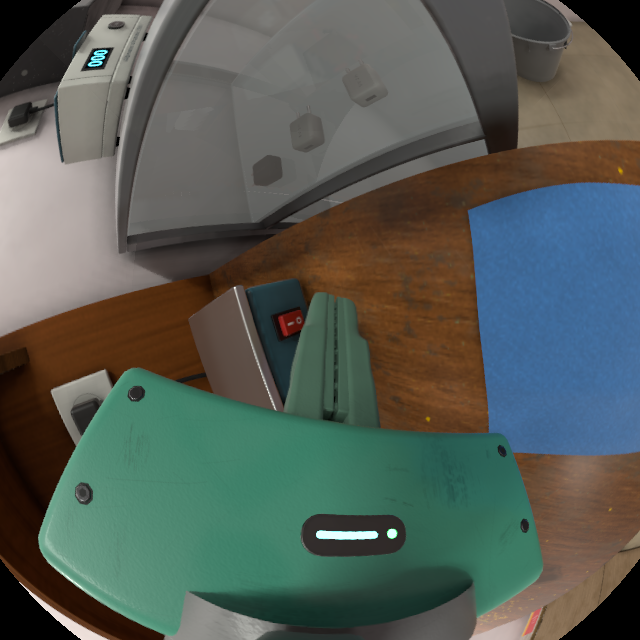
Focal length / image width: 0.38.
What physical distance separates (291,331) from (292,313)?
0.01 metres

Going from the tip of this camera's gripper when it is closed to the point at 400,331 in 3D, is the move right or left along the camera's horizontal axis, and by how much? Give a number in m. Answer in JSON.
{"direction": "right", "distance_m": 0.041}

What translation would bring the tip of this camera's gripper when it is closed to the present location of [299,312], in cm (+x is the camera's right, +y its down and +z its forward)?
(-2.0, 0.9, 1.8)

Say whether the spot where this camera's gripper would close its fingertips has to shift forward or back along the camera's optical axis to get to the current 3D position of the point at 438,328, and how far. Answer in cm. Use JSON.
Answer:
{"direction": "back", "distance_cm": 2.6}

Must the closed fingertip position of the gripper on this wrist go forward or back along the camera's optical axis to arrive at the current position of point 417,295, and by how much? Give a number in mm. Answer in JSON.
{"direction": "back", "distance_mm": 23}

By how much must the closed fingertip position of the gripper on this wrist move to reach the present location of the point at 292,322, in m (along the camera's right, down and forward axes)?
(-0.024, 0.016, 0.010)

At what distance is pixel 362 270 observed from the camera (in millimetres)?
143

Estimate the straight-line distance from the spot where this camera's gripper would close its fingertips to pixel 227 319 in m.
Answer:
0.07

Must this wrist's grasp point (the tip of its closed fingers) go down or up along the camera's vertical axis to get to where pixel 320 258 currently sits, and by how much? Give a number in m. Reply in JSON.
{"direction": "up", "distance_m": 0.028}

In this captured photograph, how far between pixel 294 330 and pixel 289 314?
0.01 metres

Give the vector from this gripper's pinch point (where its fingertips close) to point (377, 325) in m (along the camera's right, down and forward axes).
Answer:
(0.029, 0.018, 0.001)

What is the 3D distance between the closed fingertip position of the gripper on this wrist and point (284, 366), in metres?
0.05

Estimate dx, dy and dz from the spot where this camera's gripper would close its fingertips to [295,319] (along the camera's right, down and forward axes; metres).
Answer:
(-0.023, 0.014, 0.013)

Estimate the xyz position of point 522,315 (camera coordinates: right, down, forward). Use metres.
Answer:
(0.095, -0.002, 0.085)

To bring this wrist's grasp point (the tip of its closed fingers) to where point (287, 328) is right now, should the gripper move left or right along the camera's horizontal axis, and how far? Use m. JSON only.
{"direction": "left", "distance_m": 0.027}

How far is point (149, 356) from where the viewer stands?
24.0 cm

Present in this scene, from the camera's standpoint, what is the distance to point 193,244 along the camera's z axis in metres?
0.31

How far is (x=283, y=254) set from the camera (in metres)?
0.19

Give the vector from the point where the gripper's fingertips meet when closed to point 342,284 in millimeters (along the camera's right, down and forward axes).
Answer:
(8, -9, 11)

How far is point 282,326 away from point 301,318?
0.058 ft
